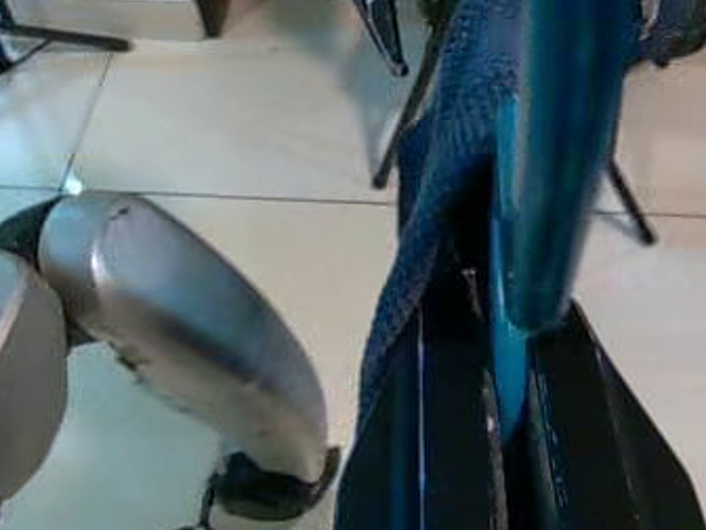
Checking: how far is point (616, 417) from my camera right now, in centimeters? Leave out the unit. 7.3
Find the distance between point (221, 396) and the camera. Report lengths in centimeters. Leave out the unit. 57.6
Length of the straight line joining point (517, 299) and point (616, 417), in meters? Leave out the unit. 0.013
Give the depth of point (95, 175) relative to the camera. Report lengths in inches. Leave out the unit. 46.1
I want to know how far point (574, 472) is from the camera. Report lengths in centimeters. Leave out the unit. 6.8
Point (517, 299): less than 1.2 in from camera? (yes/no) No
